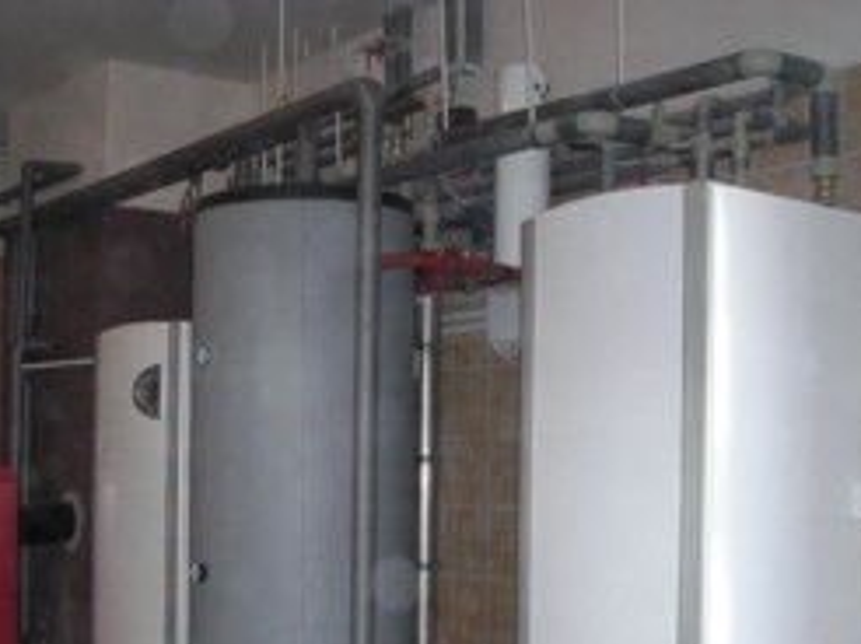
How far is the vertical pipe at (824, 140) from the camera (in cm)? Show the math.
Endpoints: (824, 78), (823, 202)
Physical span ≈ 36.4 cm
Span in pixels = √((824 − 823)² + (202 − 78)²) = 124 px
Focal length ≈ 1320 px
Depth = focal length × physical span ÷ span in pixels = 1320 × 36.4 ÷ 124 = 387.5 cm
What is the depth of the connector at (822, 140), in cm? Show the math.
Endpoints: (826, 76), (826, 204)
Physical span ≈ 37.1 cm
Span in pixels = 204 − 76 = 128 px
Depth = focal length × physical span ÷ span in pixels = 1320 × 37.1 ÷ 128 = 382.6 cm
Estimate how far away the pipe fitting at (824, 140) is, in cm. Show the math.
Endpoints: (824, 78), (823, 202)
Physical span ≈ 36.4 cm
Span in pixels = √((824 − 823)² + (202 − 78)²) = 124 px
Depth = focal length × physical span ÷ span in pixels = 1320 × 36.4 ÷ 124 = 387.5 cm
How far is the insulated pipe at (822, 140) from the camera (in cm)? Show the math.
Endpoints: (825, 76), (825, 203)
Physical span ≈ 37.1 cm
Span in pixels = 203 − 76 = 127 px
Depth = focal length × physical span ÷ span in pixels = 1320 × 37.1 ÷ 127 = 385.6 cm
